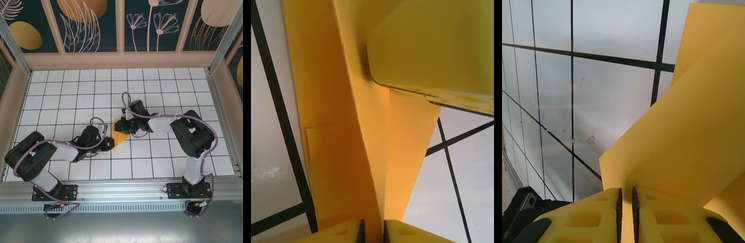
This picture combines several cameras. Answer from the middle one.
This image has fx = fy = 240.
What's the hand-relative offset to the paper seen at column 353, row 136 in metres?
Answer: 0.008m to the left, 0.033m up and 0.017m forward
